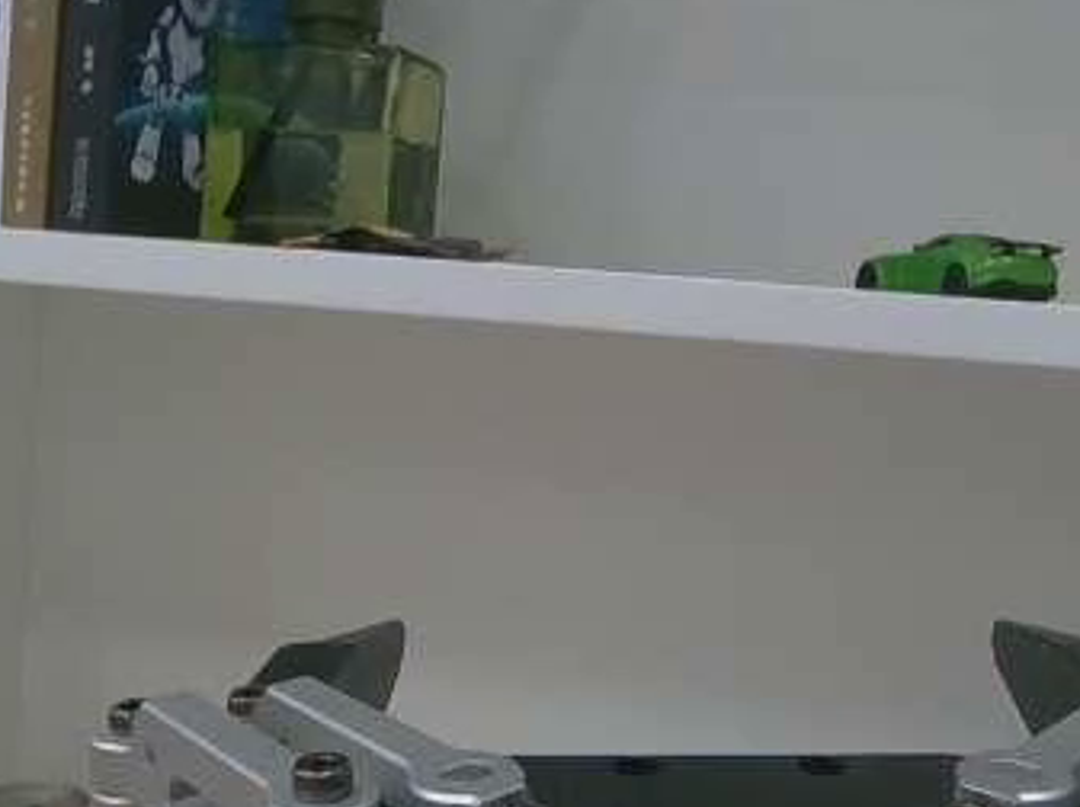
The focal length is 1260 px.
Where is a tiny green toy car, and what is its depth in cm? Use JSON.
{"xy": [956, 260], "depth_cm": 42.1}
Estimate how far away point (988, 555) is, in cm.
59.2
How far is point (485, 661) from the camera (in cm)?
63.9
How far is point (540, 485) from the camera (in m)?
0.633
